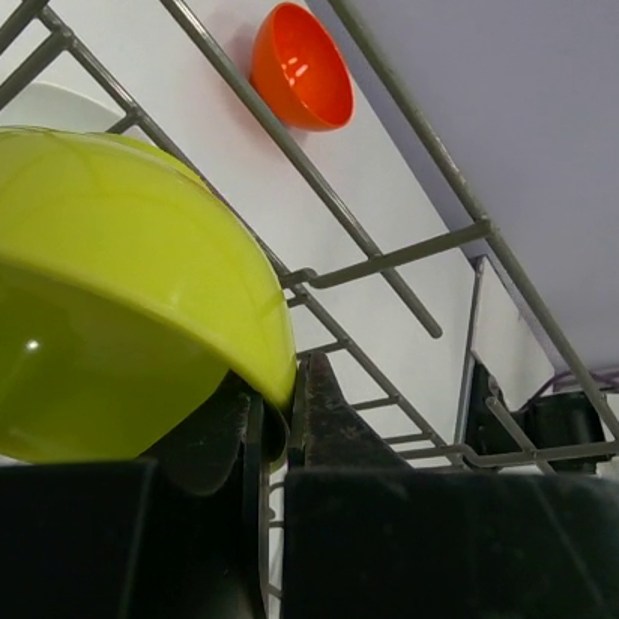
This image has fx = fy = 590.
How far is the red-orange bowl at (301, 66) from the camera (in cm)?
51.2
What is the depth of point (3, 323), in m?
0.168
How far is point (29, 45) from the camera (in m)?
0.341
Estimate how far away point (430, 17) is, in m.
0.670
